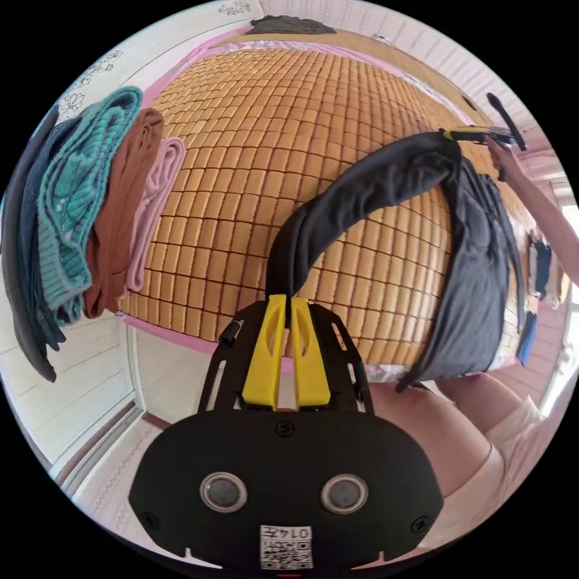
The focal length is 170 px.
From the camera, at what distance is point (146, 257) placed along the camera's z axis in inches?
7.48

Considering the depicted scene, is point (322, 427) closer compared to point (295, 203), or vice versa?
point (322, 427)

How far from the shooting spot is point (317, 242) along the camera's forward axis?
0.192m

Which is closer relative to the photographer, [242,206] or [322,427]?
[322,427]

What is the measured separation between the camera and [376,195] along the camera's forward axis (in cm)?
19.0

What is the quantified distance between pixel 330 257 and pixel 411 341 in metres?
0.191

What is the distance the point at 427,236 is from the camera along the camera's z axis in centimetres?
20.9

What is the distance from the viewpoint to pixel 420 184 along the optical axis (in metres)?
0.186

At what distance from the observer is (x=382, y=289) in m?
0.214

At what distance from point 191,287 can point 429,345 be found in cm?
38.9

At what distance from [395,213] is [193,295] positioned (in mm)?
306

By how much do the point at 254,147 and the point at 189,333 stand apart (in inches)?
11.06

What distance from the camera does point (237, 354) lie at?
76mm

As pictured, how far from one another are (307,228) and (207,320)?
170mm

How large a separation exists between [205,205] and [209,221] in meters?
0.024

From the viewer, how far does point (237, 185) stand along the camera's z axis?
0.621 feet

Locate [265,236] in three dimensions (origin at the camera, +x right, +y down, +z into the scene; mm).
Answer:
(-32, -72, 197)

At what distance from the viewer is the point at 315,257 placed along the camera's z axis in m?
0.197

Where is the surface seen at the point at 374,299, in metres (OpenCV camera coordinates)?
(0.114, 0.005, 0.215)

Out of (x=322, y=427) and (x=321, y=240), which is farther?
(x=321, y=240)

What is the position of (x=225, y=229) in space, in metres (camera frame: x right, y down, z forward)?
(-0.082, -0.083, 0.194)
